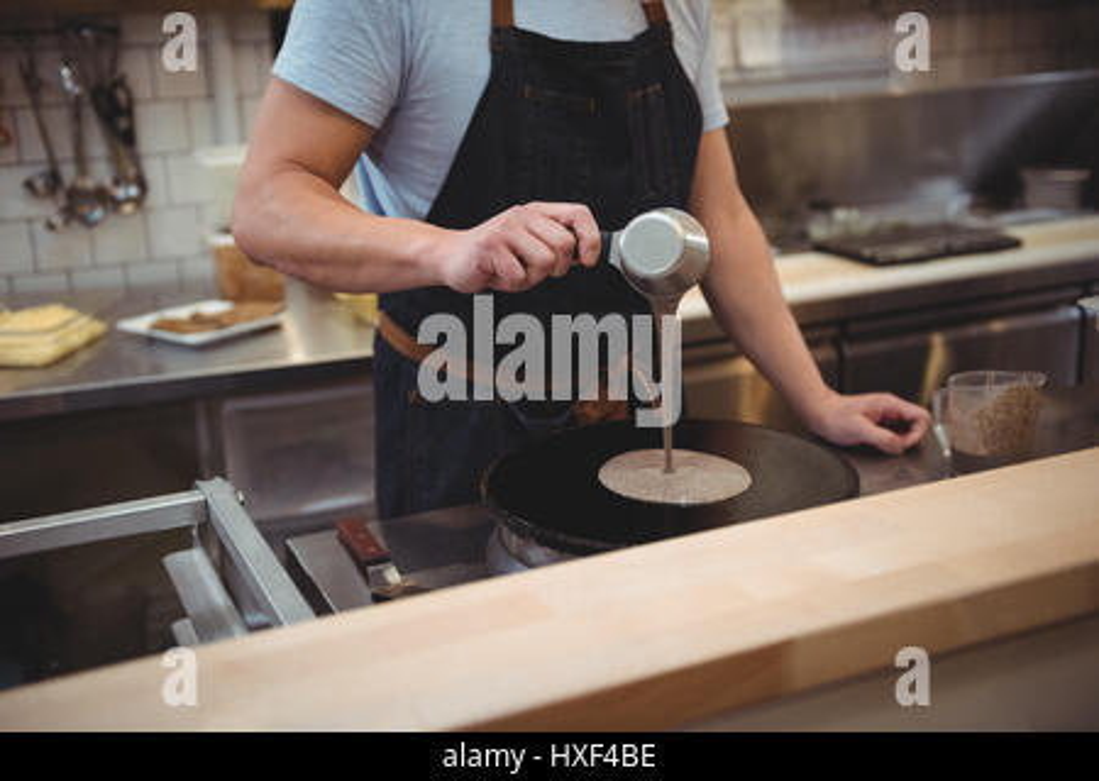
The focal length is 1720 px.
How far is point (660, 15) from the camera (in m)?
2.171
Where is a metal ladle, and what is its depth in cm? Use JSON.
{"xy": [81, 184], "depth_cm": 319.5}
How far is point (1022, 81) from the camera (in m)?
3.982
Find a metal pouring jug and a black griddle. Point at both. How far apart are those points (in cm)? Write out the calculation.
Metal pouring jug: pixel (660, 252), depth ≈ 176.5 cm
Black griddle: pixel (614, 523), depth ≈ 180.8 cm
Difference across the image ≈ 28.5 cm
Depth difference = 180.8 - 176.5 = 4.3 cm
Straight-line distance = √(difference across the image² + depth difference²) = √(28.5² + 4.3²) = 28.8 cm
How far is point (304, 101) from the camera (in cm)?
197.9
